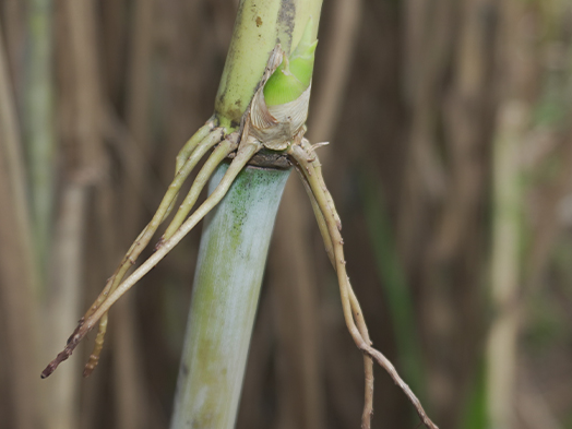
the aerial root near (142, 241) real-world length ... 88 mm
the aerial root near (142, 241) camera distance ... 302 mm
